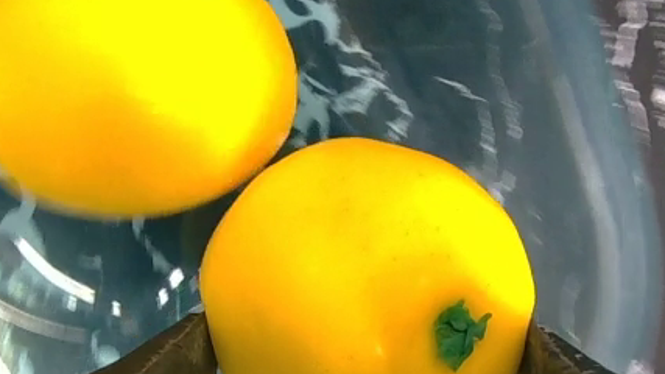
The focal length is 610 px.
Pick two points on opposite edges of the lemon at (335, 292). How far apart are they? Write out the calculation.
Actual size: about 7.3 cm
Endpoints: (204, 257), (523, 344)
Size in pixels = sqrt((523 - 204)^2 + (344 - 257)^2) = 331 px
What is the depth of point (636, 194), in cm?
27.6
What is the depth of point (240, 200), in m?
0.136
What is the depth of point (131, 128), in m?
0.132
